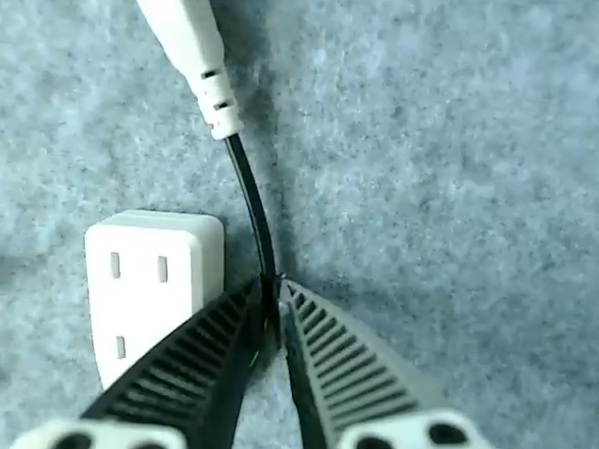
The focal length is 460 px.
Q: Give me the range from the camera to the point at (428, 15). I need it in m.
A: Somewhere near 0.104 m.
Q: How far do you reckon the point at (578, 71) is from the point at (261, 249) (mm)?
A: The distance is about 82 mm.
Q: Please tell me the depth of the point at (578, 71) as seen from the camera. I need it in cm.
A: Estimated at 10.2 cm.
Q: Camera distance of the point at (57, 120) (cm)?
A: Depth: 12.3 cm.
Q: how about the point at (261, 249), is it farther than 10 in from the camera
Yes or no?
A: No
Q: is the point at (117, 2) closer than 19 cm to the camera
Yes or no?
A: Yes
